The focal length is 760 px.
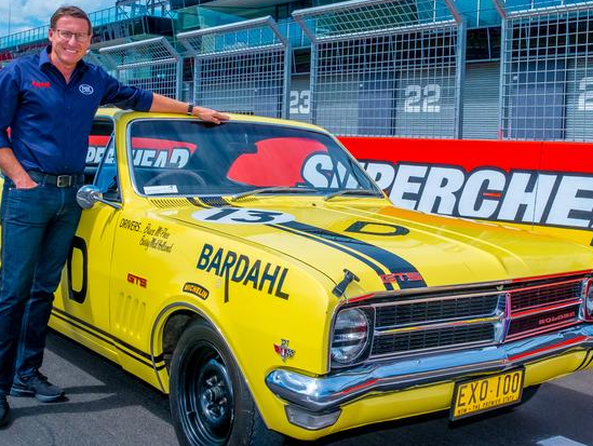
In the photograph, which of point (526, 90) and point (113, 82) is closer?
point (113, 82)

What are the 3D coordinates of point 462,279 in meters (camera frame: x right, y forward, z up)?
(0.68, 3.12, -0.23)

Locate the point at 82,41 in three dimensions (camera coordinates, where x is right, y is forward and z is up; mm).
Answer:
(-1138, 3986, 965)

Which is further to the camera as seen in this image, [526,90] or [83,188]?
[526,90]

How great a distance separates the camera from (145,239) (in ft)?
12.2

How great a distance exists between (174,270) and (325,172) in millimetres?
1679

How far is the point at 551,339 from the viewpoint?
11.4 ft

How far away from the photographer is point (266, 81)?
9.63 metres

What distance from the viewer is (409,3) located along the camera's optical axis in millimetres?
7875

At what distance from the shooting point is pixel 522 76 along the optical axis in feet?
23.8

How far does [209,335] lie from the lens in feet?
10.4

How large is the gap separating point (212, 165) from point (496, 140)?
3.39 meters

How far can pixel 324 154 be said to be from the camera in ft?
16.2

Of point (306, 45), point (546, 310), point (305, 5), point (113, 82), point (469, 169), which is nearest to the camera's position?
point (546, 310)

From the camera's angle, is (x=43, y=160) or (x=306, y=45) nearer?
(x=43, y=160)

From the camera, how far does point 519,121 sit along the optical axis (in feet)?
24.2

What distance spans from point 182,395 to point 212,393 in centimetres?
21

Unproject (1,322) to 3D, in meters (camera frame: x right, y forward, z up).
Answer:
(-1.56, 3.96, -0.53)

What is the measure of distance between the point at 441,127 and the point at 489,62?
173cm

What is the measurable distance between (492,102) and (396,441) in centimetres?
501

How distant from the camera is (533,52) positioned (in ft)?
23.3

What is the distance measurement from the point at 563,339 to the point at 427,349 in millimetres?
834

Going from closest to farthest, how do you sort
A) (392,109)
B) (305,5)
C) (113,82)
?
(113,82), (392,109), (305,5)
